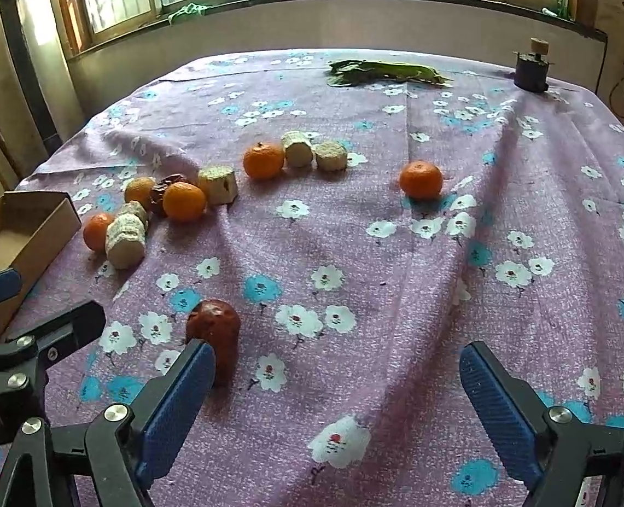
nearer the camera? point (x=111, y=117) or point (x=408, y=189)
Answer in a sentence.
=> Between point (x=111, y=117) and point (x=408, y=189), the lens is nearest to point (x=408, y=189).
Camera distance of point (x=515, y=436)? Tell me briefly.
=> The scene depth at point (x=515, y=436) is 6.4 centimetres.
Please tell me the depth of point (x=236, y=325) as seen from the camera. Tell me briefly.
=> The photo places point (x=236, y=325) at a depth of 17.5 centimetres.
Is point (x=225, y=357) nearer than 40 centimetres to the camera or not?
=> yes
how far away is point (x=385, y=200) from the camera in this shot
Tell me briefly.
=> Point (x=385, y=200) has a depth from the camera of 25.2 centimetres.
